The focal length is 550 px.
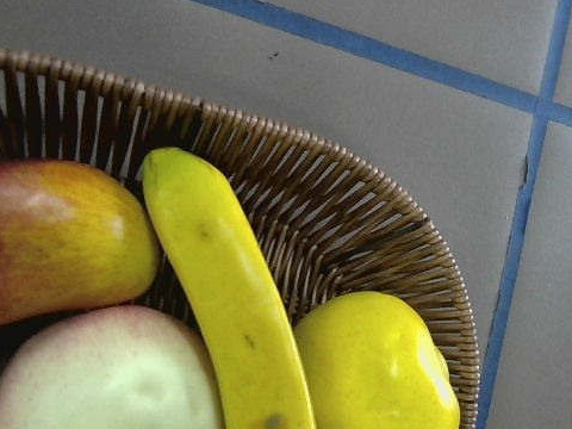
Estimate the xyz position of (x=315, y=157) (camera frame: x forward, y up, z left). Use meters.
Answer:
(0.219, 0.022, -0.012)

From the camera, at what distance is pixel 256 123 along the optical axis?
205 millimetres

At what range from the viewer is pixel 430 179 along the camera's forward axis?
0.287 m

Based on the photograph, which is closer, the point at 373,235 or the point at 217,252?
the point at 217,252

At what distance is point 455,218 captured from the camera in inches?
11.55

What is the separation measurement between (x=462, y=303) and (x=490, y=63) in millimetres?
134

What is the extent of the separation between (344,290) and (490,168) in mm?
109

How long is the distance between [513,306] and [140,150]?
222 millimetres

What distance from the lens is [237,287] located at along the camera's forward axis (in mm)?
177

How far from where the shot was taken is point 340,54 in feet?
0.875

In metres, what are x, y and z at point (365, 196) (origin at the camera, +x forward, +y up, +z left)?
(0.232, 0.008, -0.033)

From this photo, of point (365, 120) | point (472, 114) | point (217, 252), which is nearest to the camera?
point (217, 252)

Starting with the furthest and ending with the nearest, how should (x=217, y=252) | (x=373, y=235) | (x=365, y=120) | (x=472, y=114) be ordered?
(x=472, y=114), (x=365, y=120), (x=373, y=235), (x=217, y=252)

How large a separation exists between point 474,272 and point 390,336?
112mm

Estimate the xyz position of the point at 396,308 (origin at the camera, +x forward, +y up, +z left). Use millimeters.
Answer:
(219, -37, -44)

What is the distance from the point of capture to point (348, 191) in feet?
0.763

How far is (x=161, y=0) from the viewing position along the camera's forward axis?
23.8cm

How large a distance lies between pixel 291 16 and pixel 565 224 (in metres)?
0.197

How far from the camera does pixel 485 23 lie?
29.4 centimetres

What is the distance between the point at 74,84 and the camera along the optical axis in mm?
184

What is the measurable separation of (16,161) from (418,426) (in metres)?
0.166

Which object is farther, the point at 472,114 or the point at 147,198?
the point at 472,114

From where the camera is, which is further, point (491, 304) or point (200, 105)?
point (491, 304)
